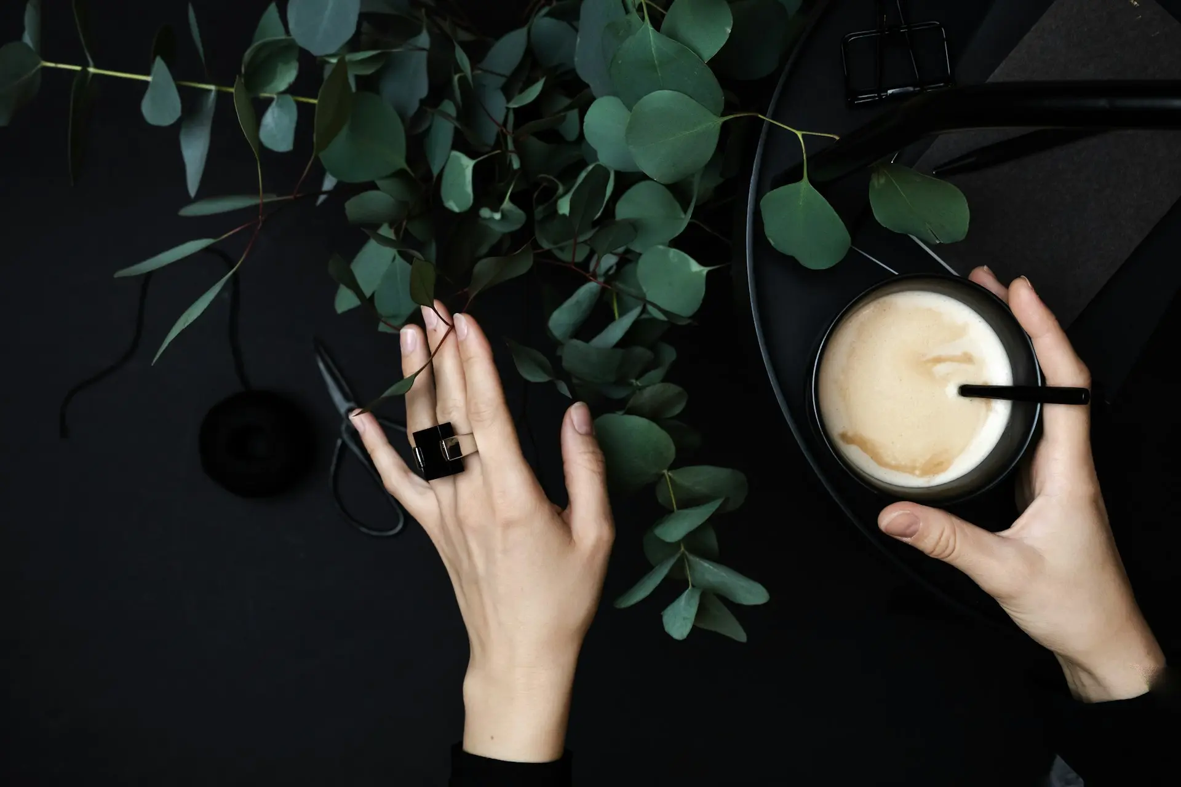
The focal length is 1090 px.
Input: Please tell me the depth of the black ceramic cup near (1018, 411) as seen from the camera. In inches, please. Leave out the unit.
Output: 17.7
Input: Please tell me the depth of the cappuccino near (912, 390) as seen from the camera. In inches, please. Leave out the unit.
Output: 17.7
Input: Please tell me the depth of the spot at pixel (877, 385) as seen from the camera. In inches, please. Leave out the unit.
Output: 17.6
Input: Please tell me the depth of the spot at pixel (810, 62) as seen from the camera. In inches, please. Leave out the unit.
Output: 19.2
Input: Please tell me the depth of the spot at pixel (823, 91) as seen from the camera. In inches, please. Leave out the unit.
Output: 19.2
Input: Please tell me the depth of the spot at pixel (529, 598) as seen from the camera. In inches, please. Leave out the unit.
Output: 20.7
